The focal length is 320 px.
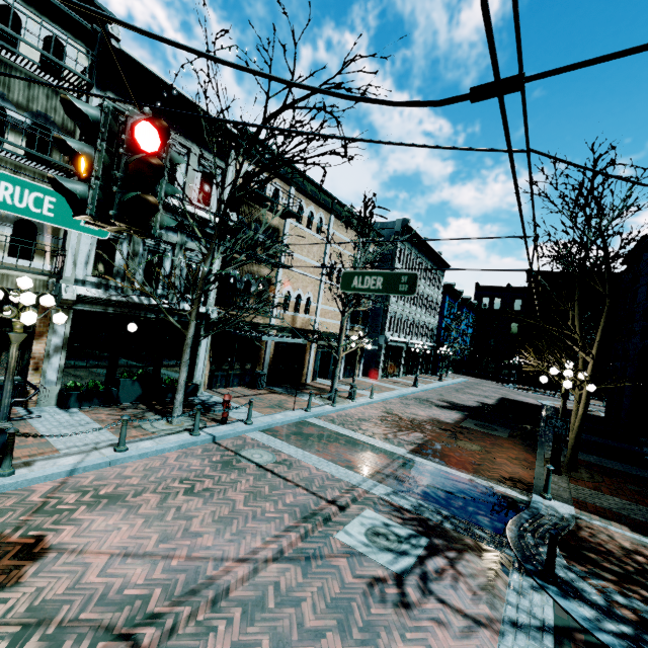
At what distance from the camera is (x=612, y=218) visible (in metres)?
11.4

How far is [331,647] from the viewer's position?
3828mm

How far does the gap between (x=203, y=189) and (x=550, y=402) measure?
109ft

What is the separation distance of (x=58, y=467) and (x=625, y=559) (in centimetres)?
1139

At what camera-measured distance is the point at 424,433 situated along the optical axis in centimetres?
1348

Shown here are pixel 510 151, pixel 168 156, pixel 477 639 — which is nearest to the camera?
pixel 510 151

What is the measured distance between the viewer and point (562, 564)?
19.7 feet

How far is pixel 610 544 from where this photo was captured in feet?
22.3

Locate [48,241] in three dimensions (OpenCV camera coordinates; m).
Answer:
(-8.24, -2.47, 9.68)

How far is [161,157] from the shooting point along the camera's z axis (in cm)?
270

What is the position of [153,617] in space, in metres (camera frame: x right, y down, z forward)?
(-2.04, 3.51, 3.88)

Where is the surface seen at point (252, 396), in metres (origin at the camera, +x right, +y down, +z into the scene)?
(-3.31, 3.35, 15.01)

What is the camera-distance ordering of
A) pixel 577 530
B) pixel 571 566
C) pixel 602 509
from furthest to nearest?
pixel 602 509 → pixel 577 530 → pixel 571 566

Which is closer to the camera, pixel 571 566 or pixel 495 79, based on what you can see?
pixel 495 79

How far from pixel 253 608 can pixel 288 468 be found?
13.8ft

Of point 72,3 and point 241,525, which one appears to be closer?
point 72,3

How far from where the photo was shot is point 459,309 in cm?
4856

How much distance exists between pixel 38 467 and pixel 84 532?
2392mm

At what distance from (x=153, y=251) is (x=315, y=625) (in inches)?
472

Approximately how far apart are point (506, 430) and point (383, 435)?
7938 millimetres

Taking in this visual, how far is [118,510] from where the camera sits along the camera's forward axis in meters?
5.72

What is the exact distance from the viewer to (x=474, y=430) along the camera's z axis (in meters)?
15.2

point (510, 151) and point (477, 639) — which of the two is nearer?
point (510, 151)
